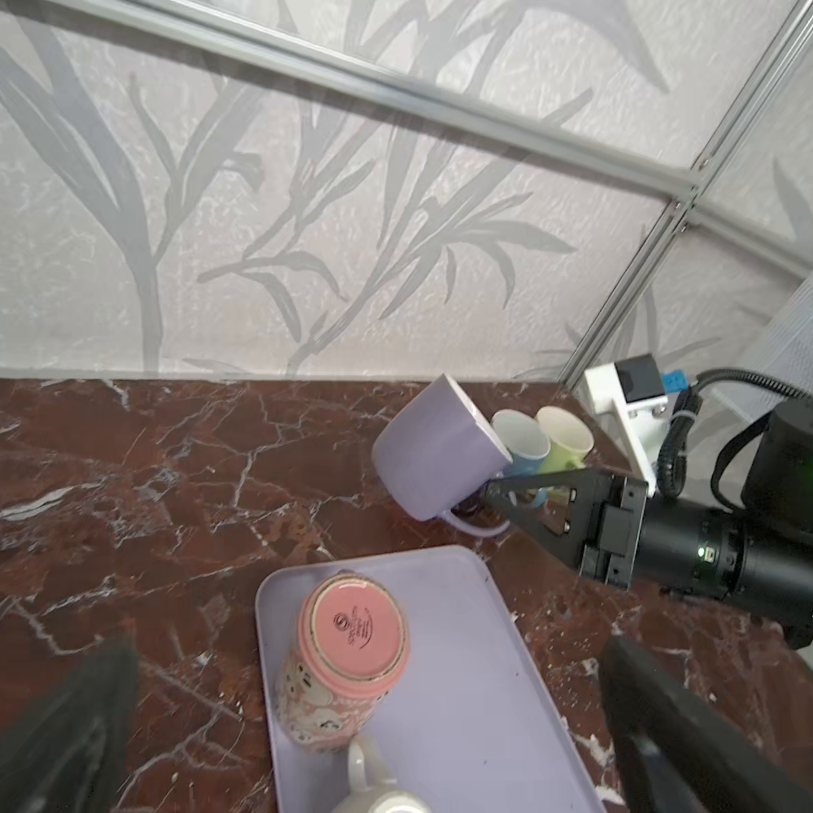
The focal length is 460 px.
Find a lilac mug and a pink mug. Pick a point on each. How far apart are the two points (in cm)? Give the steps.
Lilac mug: at (440, 452), depth: about 34.6 cm
Pink mug: at (345, 662), depth: about 31.6 cm
Difference in the image plane: about 15.0 cm
Depth difference = 34.6 - 31.6 = 3.0 cm
Total distance = sqrt(difference in the image plane^2 + depth difference^2) = sqrt(15.0^2 + 3.0^2) = 15.3 cm
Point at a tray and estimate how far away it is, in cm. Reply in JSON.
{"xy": [477, 746], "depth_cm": 40.9}
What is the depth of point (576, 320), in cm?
90.5
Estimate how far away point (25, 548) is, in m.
0.42
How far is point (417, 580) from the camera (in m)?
0.51
